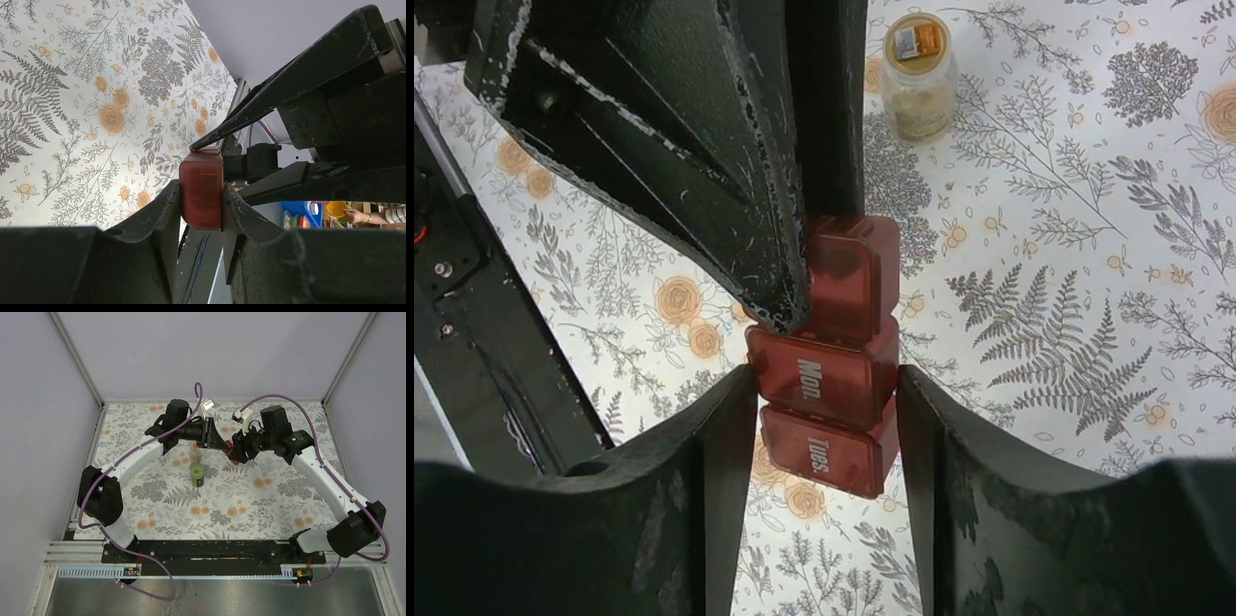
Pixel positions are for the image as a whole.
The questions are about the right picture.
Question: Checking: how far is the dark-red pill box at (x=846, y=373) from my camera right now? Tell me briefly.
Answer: I'd say 13cm.

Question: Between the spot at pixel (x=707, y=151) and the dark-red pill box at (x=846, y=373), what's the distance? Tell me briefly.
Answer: approx 6cm

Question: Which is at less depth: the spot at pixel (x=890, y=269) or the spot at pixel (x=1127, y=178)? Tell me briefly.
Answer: I'd say the spot at pixel (x=890, y=269).

